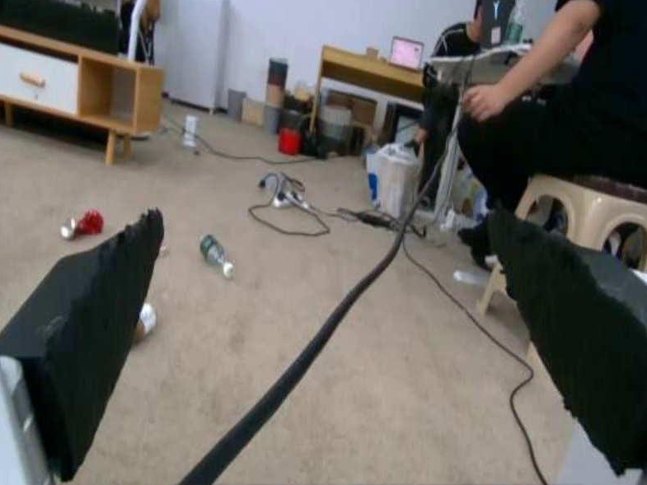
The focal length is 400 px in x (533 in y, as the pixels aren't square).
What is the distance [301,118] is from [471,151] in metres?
2.337

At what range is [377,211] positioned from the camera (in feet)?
8.148

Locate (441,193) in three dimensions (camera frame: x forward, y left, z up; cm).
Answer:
(268.7, -76.9, 24.7)

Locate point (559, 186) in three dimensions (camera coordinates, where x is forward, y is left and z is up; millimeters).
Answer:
(1354, -766, 139)

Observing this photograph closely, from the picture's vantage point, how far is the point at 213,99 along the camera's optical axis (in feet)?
15.201

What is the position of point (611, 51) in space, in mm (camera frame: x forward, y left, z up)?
(1240, -855, 430)

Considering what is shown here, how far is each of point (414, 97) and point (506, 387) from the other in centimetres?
329.5

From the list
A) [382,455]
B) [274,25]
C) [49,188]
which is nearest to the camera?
[382,455]

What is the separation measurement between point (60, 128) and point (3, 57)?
0.450 metres

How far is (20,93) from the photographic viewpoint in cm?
185.0

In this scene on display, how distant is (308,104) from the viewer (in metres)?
4.080

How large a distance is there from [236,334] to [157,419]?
11.98 inches

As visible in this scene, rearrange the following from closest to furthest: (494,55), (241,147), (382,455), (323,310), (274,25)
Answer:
(382,455), (323,310), (494,55), (241,147), (274,25)

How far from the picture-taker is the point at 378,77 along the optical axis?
3857 millimetres

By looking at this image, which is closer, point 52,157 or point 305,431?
point 305,431

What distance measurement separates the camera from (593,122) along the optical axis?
1.282m

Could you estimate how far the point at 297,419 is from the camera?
2.665 feet

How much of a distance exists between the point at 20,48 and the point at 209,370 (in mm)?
1818

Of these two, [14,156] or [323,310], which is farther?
[14,156]

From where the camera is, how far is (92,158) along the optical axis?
195.4 cm

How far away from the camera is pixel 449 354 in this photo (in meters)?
1.205

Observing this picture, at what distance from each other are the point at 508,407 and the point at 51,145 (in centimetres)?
219.2
